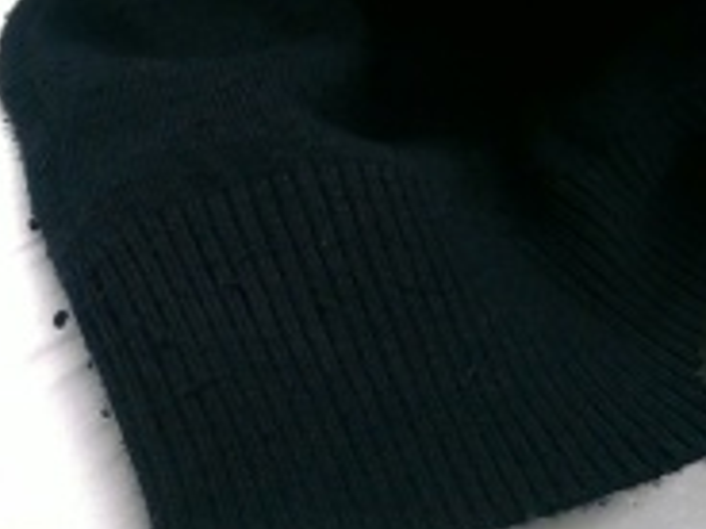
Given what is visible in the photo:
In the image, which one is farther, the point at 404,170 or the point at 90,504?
the point at 404,170

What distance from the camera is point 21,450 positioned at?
0.14 meters

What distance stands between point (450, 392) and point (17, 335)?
0.269 feet

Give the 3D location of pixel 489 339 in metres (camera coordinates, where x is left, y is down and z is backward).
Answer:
(-0.024, 0.014, -0.157)

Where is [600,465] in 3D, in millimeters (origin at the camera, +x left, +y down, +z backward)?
(-43, 35, -151)

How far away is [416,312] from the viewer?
0.494 feet

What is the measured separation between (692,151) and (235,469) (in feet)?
0.42

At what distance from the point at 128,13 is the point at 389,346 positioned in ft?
0.37

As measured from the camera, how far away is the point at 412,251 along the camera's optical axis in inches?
6.09

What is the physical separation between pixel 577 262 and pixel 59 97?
0.12 m

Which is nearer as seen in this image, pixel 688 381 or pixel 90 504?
pixel 90 504

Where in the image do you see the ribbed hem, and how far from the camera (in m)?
(362, 389), 0.141 m

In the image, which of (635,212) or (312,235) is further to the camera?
(635,212)

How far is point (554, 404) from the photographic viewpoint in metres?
0.16

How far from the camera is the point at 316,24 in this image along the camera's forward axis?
20.2 cm

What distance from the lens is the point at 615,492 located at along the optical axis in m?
0.15

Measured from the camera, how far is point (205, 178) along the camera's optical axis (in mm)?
155

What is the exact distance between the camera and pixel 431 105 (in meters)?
0.21
